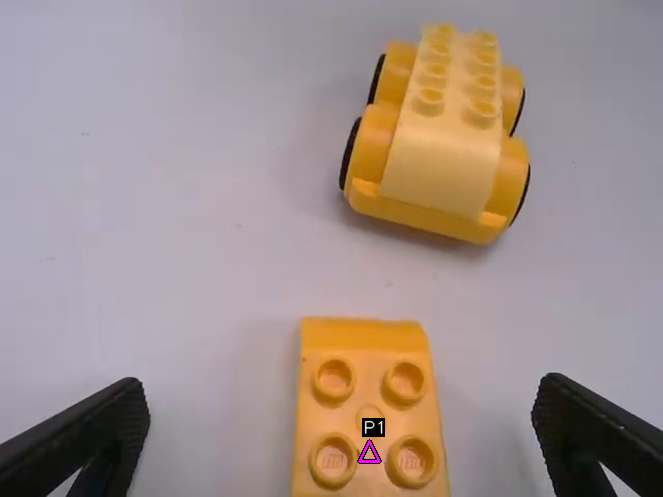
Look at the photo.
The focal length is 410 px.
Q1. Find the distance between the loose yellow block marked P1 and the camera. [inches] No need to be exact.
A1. About 3 inches.

